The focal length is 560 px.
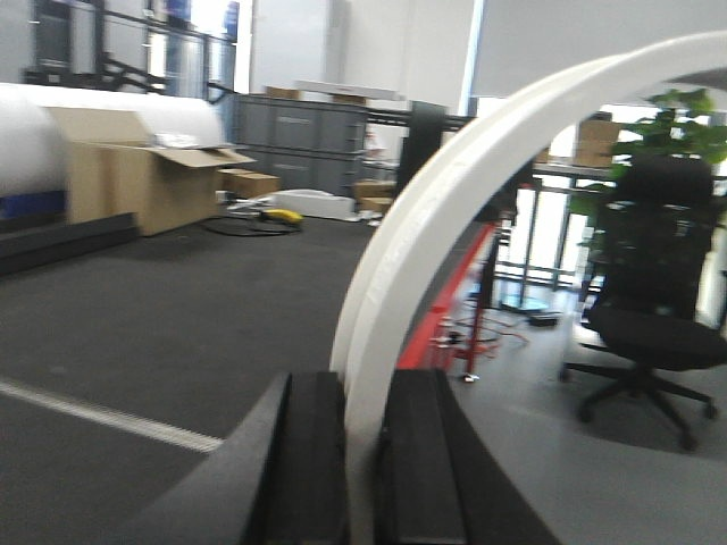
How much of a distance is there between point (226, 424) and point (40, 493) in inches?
8.04

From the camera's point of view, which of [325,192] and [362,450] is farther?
[325,192]

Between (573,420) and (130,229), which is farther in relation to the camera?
(573,420)

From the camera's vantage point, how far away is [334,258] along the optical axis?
1.489m

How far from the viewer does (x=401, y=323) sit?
3.99 inches

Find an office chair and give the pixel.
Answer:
(653, 307)

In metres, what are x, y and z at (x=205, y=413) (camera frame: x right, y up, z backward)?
(-0.183, -0.210, -0.709)

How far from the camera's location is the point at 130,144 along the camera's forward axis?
1795 mm

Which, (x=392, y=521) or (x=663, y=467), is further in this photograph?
(x=663, y=467)

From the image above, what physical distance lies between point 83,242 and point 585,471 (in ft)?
6.268

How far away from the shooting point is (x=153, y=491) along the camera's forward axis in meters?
0.567

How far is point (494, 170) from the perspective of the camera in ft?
0.334

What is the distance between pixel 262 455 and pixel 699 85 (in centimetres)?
11.6

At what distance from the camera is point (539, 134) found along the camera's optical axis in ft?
0.339

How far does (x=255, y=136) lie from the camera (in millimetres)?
2648

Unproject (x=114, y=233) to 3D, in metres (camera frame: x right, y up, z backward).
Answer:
(-0.678, 0.037, -1.622)

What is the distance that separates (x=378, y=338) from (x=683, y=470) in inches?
102.80

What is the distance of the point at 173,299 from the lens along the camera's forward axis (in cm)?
119.9
